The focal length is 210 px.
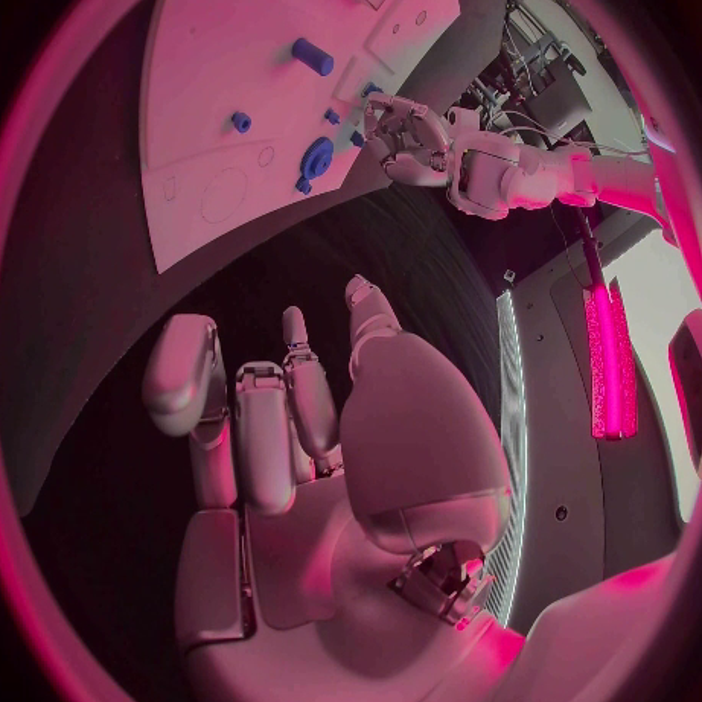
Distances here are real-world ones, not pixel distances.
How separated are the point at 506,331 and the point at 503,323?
17.4 centimetres

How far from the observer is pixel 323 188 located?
1.196ft

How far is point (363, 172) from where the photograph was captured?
463 mm

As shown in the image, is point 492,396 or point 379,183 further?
point 492,396

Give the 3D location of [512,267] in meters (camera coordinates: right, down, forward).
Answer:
(2.381, -1.004, 2.395)

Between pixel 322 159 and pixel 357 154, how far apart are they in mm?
148

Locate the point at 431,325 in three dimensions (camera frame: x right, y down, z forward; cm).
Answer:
(52.2, -13.6, 126.7)

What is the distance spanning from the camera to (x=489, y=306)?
226.0 centimetres

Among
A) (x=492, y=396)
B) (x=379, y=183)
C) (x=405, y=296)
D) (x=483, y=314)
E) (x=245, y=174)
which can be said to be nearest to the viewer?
(x=245, y=174)

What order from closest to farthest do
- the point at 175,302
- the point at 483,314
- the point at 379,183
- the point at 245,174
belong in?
the point at 245,174 → the point at 175,302 → the point at 379,183 → the point at 483,314

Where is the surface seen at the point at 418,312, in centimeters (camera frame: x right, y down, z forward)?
(41.1, -18.9, 121.7)

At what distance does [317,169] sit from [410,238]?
143.8 cm

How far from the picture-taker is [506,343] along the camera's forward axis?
1.947 metres

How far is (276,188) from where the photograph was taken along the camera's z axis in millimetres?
249

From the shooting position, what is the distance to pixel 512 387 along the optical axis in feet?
5.034

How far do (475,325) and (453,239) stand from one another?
1062 mm

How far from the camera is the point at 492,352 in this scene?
5.921ft

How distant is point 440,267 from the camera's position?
1.673 m

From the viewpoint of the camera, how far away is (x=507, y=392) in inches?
60.47

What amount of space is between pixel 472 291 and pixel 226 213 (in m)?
2.379

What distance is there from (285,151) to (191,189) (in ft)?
0.413

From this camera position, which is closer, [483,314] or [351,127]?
[351,127]

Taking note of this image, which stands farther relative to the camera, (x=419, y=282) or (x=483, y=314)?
(x=483, y=314)
